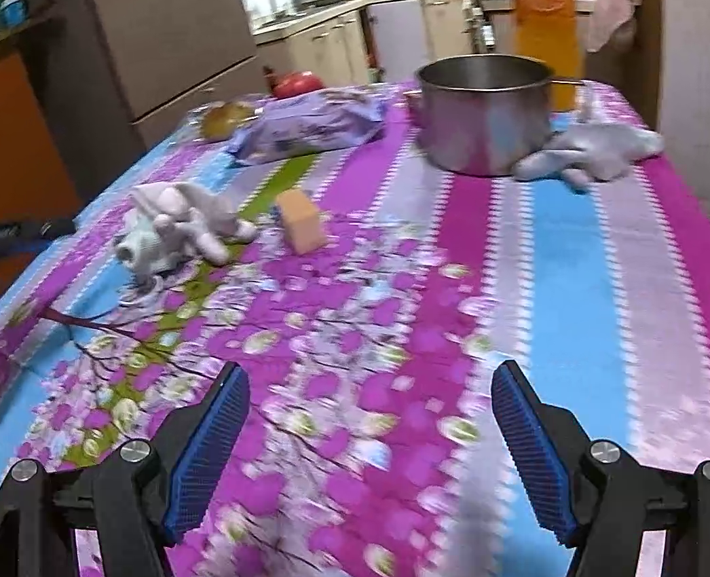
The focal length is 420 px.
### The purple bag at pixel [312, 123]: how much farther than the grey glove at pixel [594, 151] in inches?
5.6 inches

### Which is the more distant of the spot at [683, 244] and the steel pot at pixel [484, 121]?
the steel pot at pixel [484, 121]

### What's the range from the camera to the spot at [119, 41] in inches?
27.3 inches

